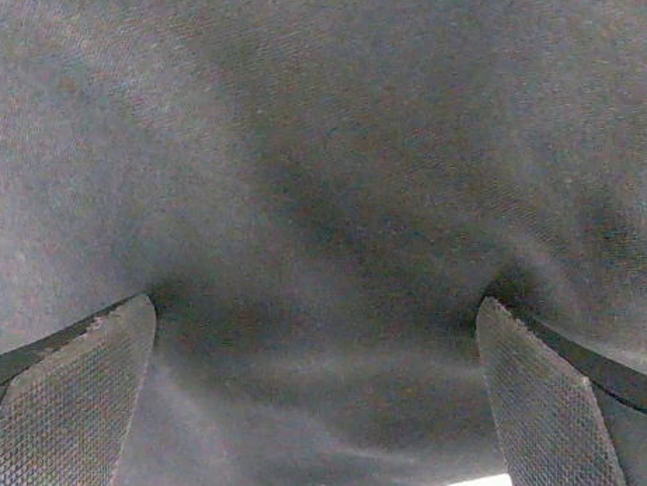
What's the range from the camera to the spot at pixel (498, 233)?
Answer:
It's 0.131 metres away.
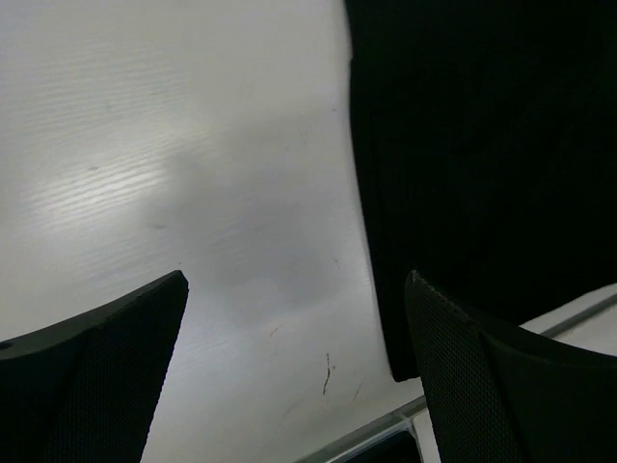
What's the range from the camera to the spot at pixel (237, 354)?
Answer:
It's 0.312 metres away.
